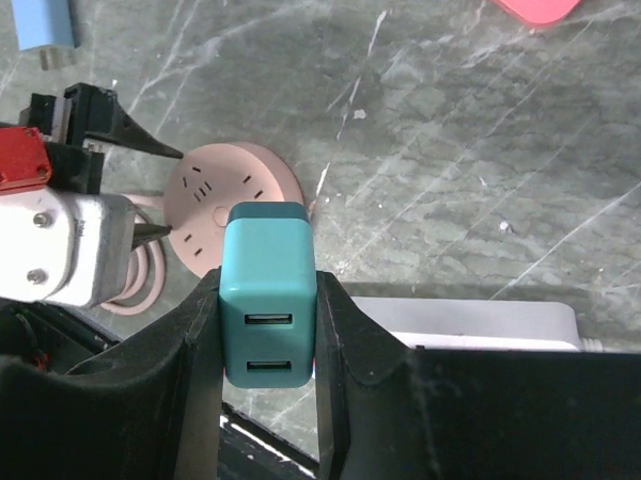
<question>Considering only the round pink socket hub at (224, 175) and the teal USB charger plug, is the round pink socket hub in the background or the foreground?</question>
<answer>the background</answer>
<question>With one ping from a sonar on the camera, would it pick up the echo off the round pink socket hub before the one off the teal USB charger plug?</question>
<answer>no</answer>
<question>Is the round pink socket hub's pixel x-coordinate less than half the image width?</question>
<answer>yes</answer>
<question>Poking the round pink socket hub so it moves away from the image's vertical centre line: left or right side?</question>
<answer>right</answer>
